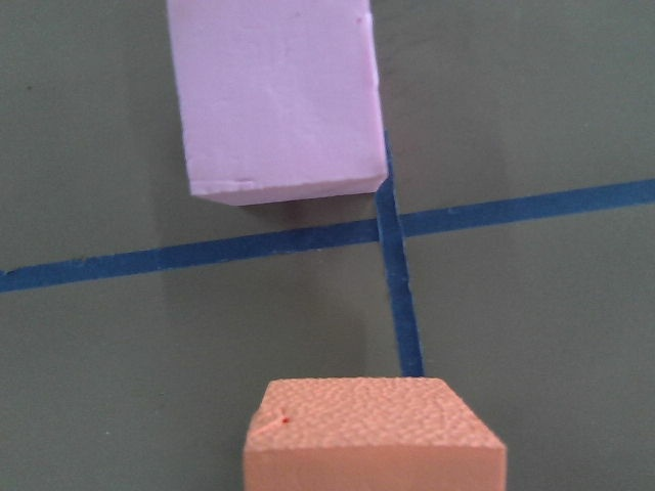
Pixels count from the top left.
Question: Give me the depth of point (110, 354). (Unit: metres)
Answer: Around 0.204 metres.

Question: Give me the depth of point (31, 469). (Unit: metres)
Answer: Around 0.205 metres.

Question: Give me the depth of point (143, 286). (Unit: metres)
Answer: Around 0.203 metres.

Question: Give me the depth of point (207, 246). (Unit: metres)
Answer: Around 0.202 metres.

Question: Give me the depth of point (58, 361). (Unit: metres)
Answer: Around 0.204 metres.

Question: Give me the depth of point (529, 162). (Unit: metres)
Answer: Around 0.196 metres.

